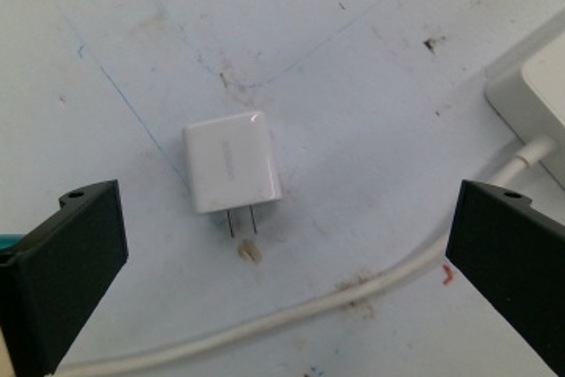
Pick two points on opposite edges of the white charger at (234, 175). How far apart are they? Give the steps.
Real size ≈ 4.4 cm
Endpoints: (191, 184), (274, 168)
Size in pixels = sqrt((274 - 191)^2 + (184 - 168)^2) = 85 px
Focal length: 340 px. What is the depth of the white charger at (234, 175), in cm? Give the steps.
Distance from the camera = focal length * real size / size in pixels = 340 * 4.4 / 85 = 17.6 cm
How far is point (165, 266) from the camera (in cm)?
20.2
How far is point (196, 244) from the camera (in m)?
0.202
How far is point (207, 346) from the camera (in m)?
0.194
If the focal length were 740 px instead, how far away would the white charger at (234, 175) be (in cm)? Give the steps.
Distance from the camera = focal length * real size / size in pixels = 740 * 4.4 / 85 = 38.3 cm
